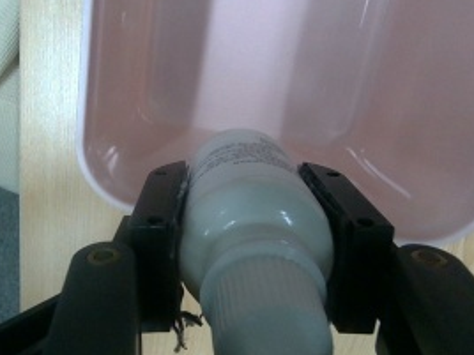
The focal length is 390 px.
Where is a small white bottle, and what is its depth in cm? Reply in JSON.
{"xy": [255, 249], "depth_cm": 7.0}
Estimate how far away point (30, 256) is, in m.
0.294
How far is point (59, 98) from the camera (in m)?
0.252
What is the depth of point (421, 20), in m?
0.208
